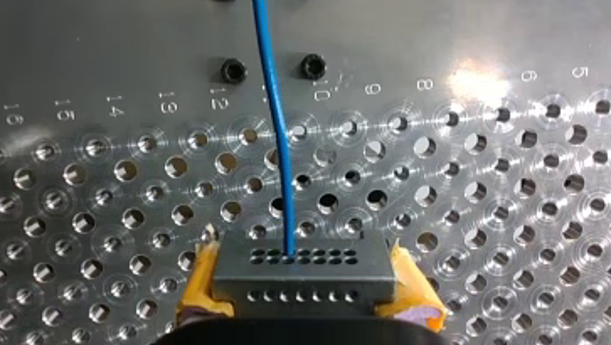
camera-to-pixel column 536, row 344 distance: 0.22 meters
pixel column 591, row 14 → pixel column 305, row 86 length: 0.11 meters
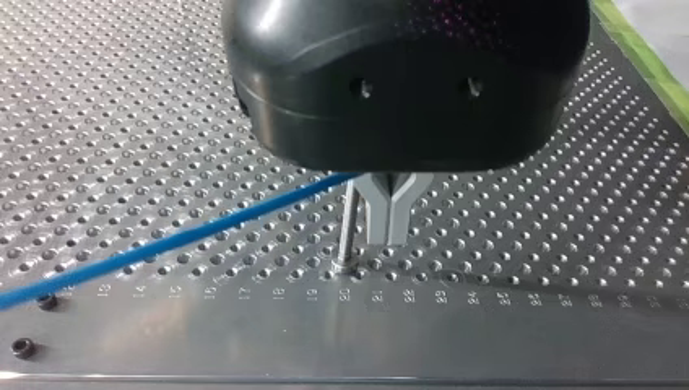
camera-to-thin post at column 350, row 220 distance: 0.29 meters
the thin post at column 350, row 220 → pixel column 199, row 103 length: 0.22 meters
